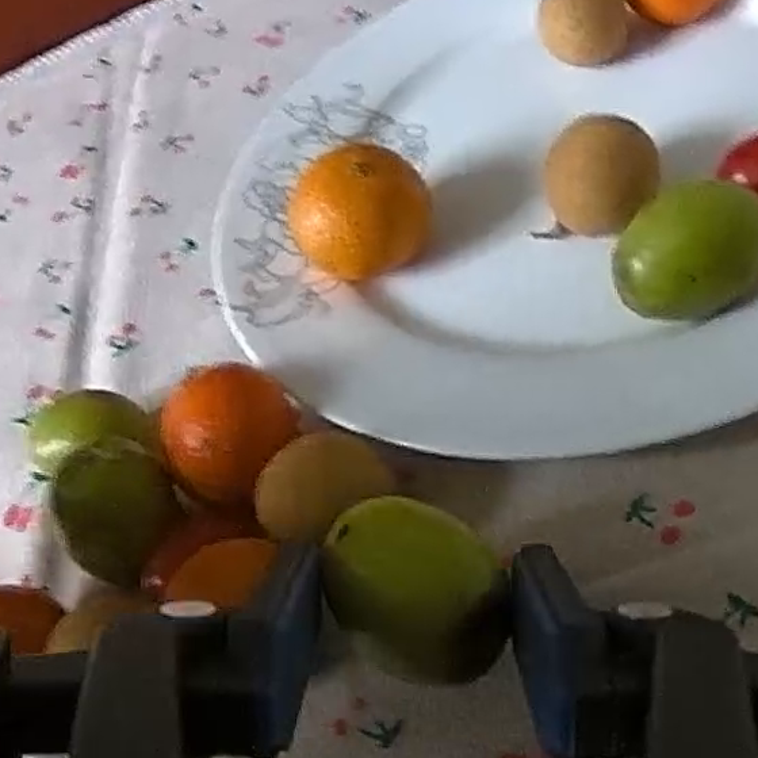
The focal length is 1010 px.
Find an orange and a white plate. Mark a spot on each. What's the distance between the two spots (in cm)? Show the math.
Orange: pixel (359, 205), depth ≈ 23.8 cm
White plate: pixel (502, 344), depth ≈ 22.4 cm
Offset in the image plane ≈ 4.6 cm
Depth offset = 23.8 - 22.4 = 1.4 cm
Distance = √(offset in the image plane² + depth offset²) = √(4.6² + 1.4²) = 4.8 cm
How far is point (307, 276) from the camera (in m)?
0.26
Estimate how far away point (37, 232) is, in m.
0.34
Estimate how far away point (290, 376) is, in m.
0.23
